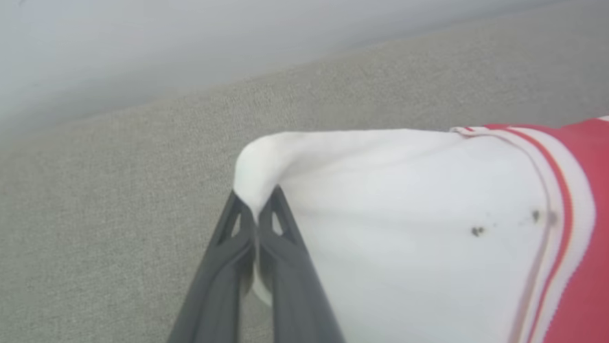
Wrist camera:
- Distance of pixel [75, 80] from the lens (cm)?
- 37.3 centimeters.
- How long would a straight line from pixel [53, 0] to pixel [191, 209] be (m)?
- 0.251 meters.
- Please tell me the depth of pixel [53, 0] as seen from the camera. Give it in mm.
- 294 millimeters.
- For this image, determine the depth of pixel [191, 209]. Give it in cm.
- 25.2 centimeters.
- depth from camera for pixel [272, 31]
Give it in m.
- 0.428 meters.
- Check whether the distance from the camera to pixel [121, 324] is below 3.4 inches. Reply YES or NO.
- NO.
